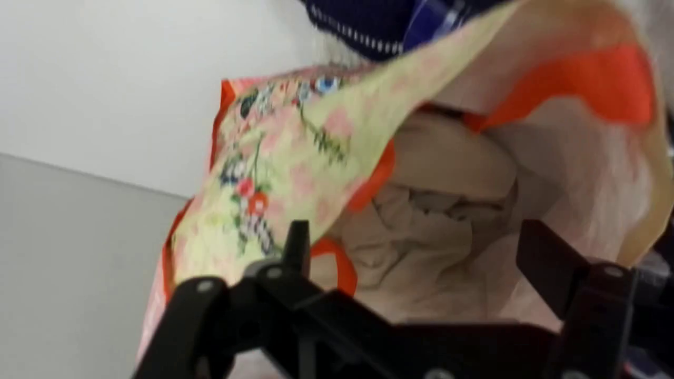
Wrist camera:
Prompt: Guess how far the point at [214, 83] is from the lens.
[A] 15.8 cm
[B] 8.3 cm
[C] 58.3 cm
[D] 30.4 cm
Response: [C]

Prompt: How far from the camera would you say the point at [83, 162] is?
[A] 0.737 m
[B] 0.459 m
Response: [A]

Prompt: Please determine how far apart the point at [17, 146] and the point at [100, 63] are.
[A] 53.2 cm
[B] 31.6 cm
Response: [B]

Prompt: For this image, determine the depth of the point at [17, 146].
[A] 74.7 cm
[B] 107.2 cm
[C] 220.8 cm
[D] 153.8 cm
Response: [A]

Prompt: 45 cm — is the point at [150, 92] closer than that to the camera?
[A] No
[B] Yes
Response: [A]

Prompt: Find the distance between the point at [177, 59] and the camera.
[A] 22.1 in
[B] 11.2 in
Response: [A]

